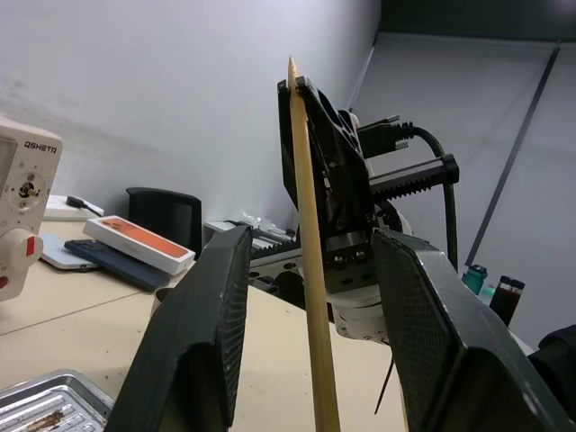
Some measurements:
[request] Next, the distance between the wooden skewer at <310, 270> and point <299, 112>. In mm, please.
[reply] Roughly 55 mm.
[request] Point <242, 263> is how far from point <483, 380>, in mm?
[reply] 55 mm
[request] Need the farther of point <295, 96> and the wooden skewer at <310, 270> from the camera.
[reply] point <295, 96>
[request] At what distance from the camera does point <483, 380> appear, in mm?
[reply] The camera is 64 mm from point <483, 380>.
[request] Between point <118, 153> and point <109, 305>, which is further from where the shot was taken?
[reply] My answer is point <118, 153>.
